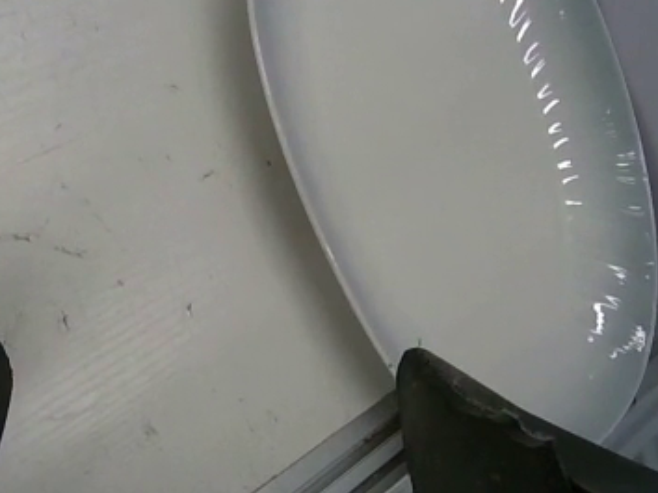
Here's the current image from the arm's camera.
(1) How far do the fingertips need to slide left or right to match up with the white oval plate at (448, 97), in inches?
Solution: Measured sideways from the fingers, the position of the white oval plate at (448, 97) is 4.2 in to the right.
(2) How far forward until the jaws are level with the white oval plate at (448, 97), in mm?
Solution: Only counting the approach direction, the white oval plate at (448, 97) is forward of the fingertip plane by 204 mm.
